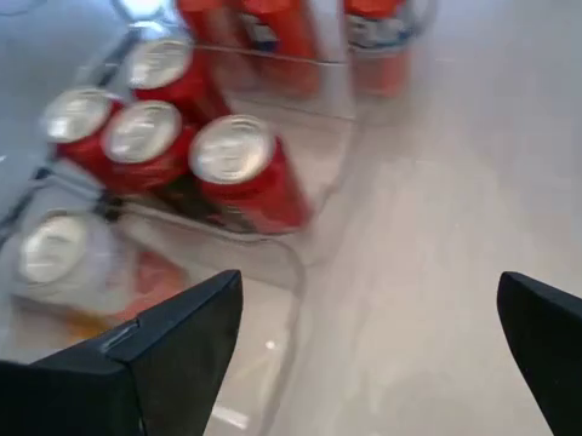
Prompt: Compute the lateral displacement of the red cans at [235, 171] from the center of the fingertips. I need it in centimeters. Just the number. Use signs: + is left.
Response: 6.6

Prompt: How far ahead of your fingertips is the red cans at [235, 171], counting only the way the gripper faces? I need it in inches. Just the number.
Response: 5.9

